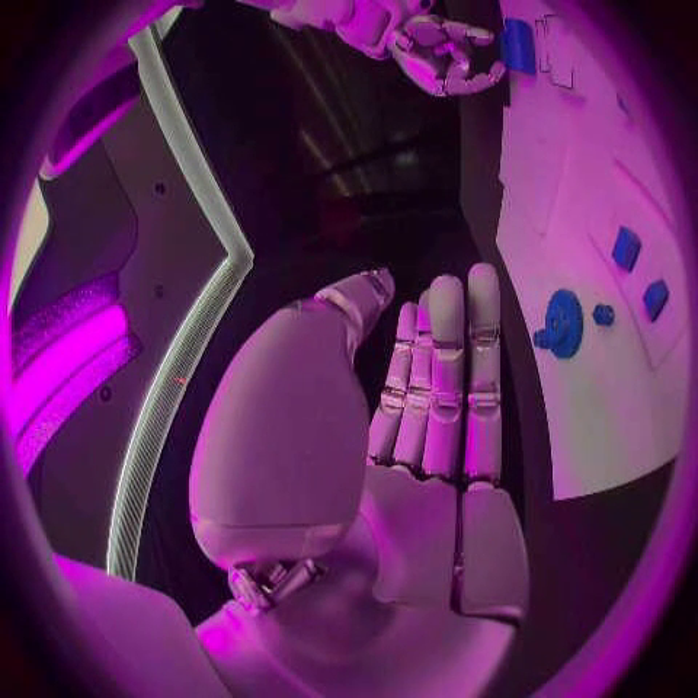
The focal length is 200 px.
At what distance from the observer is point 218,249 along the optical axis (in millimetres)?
1469

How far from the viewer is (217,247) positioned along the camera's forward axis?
4.780 feet
